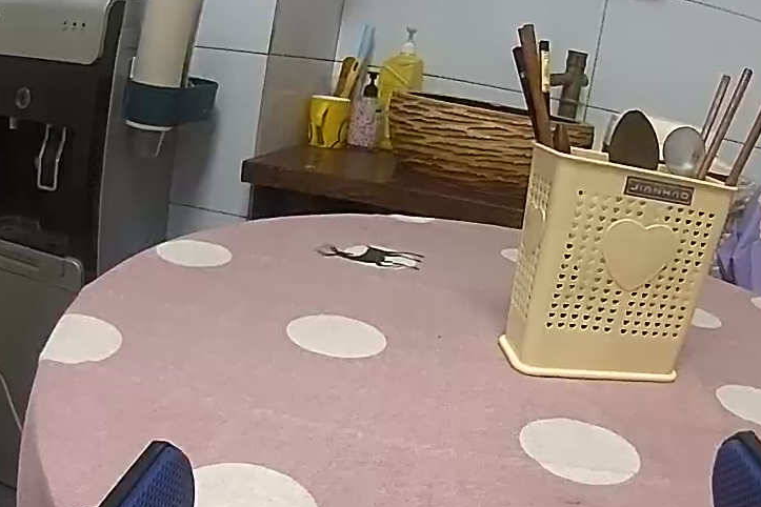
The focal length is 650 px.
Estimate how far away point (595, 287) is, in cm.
43.2
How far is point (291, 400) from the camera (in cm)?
35.4
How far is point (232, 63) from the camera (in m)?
1.064
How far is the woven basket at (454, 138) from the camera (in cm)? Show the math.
Real size ≈ 13.7 cm
Edges: (452, 180), (466, 99)
Apparent size = √((466 − 452)² + (180 − 99)²) = 82 px
Depth = focal length × real size / apparent size = 650 × 13.7 / 82 = 108.6 cm
